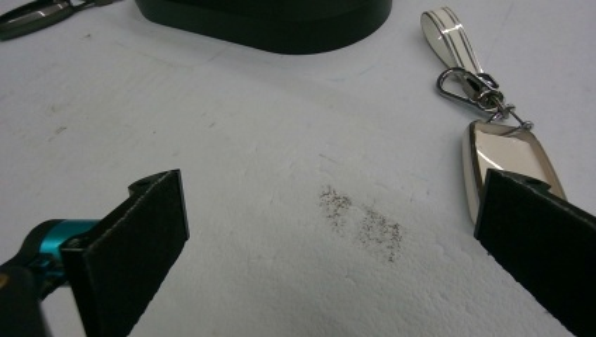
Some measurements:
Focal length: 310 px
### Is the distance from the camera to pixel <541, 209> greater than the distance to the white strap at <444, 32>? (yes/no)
no

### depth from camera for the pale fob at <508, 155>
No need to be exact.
16 cm

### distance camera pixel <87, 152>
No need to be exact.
22 cm

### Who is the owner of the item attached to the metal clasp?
The photo cannot show that.

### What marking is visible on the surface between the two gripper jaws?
There is a patch of small dark specks on the pale surface.

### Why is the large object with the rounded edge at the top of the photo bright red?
The large object at the top of the photo is black, not bright red.

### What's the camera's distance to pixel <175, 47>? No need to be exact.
29 cm

